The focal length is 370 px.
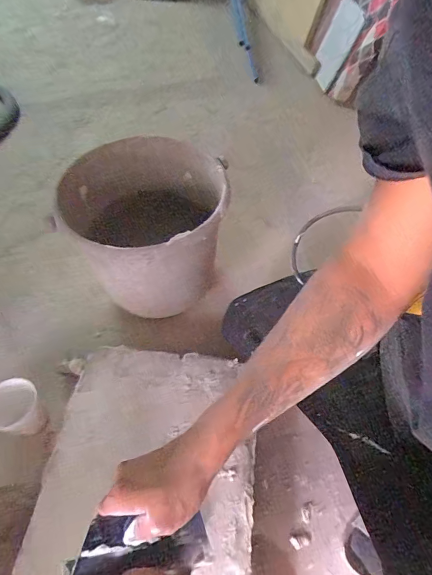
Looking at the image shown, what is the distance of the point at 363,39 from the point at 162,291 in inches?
41.44

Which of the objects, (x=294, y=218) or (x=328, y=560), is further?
(x=294, y=218)

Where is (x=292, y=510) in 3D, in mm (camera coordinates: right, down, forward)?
(117, 341, 562)

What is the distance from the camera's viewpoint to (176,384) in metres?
0.628

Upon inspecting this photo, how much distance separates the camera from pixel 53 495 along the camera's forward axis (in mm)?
533

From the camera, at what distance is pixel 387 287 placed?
33.1 centimetres

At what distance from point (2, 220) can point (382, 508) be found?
948mm

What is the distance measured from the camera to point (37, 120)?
1.130m

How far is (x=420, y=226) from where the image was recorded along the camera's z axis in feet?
0.968

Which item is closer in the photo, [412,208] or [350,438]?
[412,208]

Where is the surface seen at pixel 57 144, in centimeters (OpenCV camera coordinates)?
(-50.1, -45.2, 116.4)

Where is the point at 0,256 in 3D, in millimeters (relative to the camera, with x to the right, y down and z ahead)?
(-485, -70, 832)

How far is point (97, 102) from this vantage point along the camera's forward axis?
4.161ft

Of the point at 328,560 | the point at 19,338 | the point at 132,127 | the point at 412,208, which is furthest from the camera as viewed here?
the point at 132,127

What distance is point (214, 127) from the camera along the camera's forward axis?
1232 mm

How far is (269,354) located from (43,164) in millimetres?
896

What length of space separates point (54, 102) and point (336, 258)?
48.25 inches

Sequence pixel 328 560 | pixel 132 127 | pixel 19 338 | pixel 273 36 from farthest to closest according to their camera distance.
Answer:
pixel 273 36 → pixel 132 127 → pixel 19 338 → pixel 328 560

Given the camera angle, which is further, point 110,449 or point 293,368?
point 110,449

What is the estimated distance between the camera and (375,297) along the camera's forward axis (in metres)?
0.335

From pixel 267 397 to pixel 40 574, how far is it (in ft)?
1.349

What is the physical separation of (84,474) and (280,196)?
0.748 metres

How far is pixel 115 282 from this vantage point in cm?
61.7
